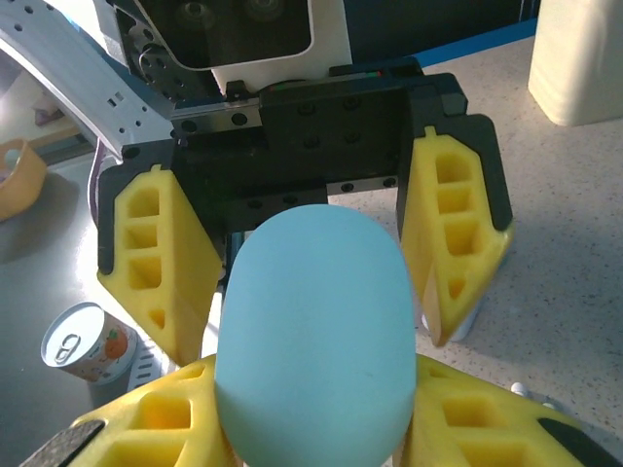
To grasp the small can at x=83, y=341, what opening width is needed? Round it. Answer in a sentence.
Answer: It's about 10 cm across.
